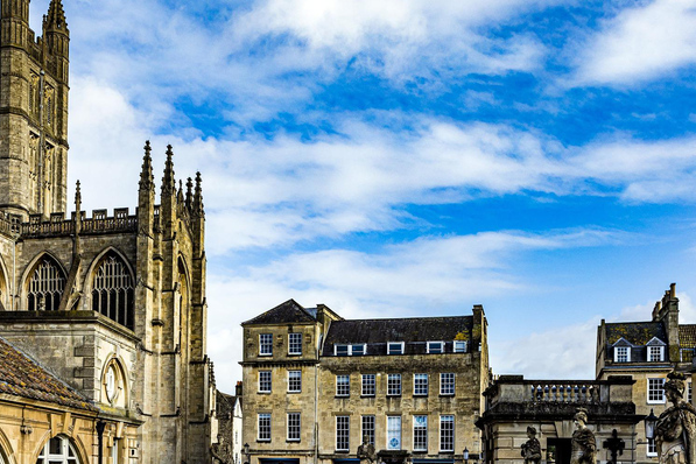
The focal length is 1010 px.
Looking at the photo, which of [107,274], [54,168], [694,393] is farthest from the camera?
[54,168]

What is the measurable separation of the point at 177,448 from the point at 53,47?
32.8 m

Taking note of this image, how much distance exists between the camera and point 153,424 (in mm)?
55805

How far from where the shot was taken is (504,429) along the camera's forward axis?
95.5ft

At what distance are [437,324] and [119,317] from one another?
63.5 feet

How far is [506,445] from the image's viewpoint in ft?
95.5

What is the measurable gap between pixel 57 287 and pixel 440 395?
911 inches

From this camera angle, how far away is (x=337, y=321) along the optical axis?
6451 centimetres

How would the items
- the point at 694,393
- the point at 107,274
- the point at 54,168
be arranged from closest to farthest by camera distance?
the point at 694,393
the point at 107,274
the point at 54,168

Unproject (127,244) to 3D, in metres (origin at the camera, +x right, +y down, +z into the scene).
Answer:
(-12.50, 0.70, 56.76)

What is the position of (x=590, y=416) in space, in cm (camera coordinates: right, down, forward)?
(682, 520, 2860)

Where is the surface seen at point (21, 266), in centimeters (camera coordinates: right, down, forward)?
(-1893, 200, 5782)

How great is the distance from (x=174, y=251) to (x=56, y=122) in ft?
65.7

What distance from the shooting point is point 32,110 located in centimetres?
6775

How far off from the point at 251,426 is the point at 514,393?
33.6m

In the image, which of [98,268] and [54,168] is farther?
[54,168]

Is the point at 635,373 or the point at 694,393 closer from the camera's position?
the point at 694,393

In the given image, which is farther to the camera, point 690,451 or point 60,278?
point 60,278

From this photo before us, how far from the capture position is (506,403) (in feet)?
95.6

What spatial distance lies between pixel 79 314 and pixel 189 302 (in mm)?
30928

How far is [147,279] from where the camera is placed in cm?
5552

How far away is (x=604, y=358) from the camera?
194ft

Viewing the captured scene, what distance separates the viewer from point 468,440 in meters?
58.5
